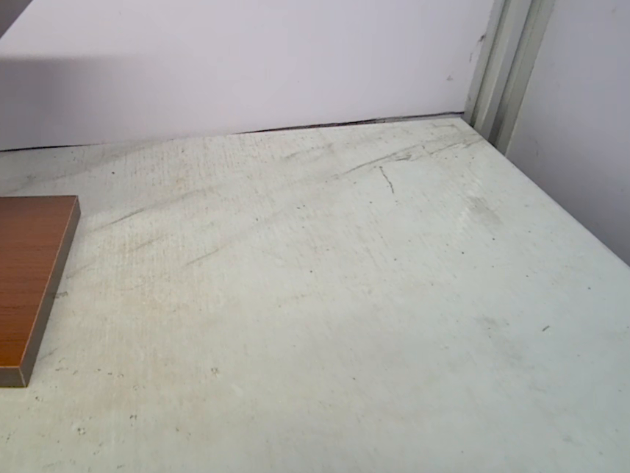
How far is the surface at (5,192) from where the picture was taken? About 35.5 centimetres.
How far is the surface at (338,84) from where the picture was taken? About 47.8 centimetres.
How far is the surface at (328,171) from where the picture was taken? About 43.4 centimetres.
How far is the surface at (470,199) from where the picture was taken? About 41.9 centimetres.
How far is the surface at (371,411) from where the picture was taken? About 25.8 centimetres.
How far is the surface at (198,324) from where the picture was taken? About 28.1 centimetres.
